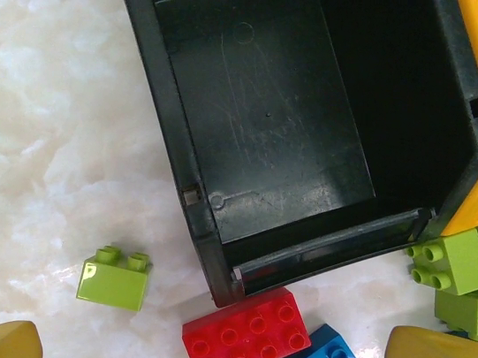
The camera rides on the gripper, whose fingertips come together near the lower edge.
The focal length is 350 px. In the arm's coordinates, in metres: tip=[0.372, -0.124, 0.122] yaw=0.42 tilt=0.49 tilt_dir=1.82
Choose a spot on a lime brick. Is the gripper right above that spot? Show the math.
Lime brick: pixel (115, 278)
Where the gripper would land: (195, 279)
Error right in the picture ≈ -0.041 m
Error up in the picture ≈ 0.005 m
Picture right, in the arm's axes = (cos(yaw), sin(yaw)) = (cos(0.42), sin(0.42)) = (0.913, 0.408)
Picture up, in the arm's axes = (-sin(yaw), cos(yaw)) = (-0.408, 0.913)
Move = error right * picture right + error up * picture up = -0.041 * (0.913, 0.408) + 0.005 * (-0.408, 0.913) = (-0.039, -0.012) m
Target = tip + move = (0.372, -0.124) + (-0.039, -0.012) = (0.333, -0.136) m
Length of the move = sqrt((-0.039)^2 + (-0.012)^2) = 0.041 m
Lined up (within 0.02 m)? 0.041 >= 0.02, so no
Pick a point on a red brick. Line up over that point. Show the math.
Red brick: pixel (245, 346)
Where the gripper would land: (195, 279)
Error right in the picture ≈ 0.026 m
Error up in the picture ≈ -0.033 m
Picture right, in the arm's axes = (cos(yaw), sin(yaw)) = (cos(0.42), sin(0.42)) = (0.913, 0.408)
Picture up, in the arm's axes = (-sin(yaw), cos(yaw)) = (-0.408, 0.913)
Move = error right * picture right + error up * picture up = 0.026 * (0.913, 0.408) + (-0.033) * (-0.408, 0.913) = (0.037, -0.020) m
Target = tip + move = (0.372, -0.124) + (0.037, -0.020) = (0.409, -0.144) m
Length of the move = sqrt(0.037^2 + (-0.020)^2) = 0.042 m
Lined up to begin with (within 0.02 m)? 0.042 >= 0.02, so no
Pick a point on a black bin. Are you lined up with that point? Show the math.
Black bin: pixel (269, 133)
Where the gripper would land: (195, 279)
Error right in the picture ≈ 0.042 m
Error up in the picture ≈ 0.084 m
Picture right, in the arm's axes = (cos(yaw), sin(yaw)) = (cos(0.42), sin(0.42)) = (0.913, 0.408)
Picture up, in the arm's axes = (-sin(yaw), cos(yaw)) = (-0.408, 0.913)
Move = error right * picture right + error up * picture up = 0.042 * (0.913, 0.408) + 0.084 * (-0.408, 0.913) = (0.004, 0.094) m
Target = tip + move = (0.372, -0.124) + (0.004, 0.094) = (0.376, -0.030) m
Length of the move = sqrt(0.004^2 + 0.094^2) = 0.094 m
Lined up (within 0.02 m)? 0.094 >= 0.02, so no
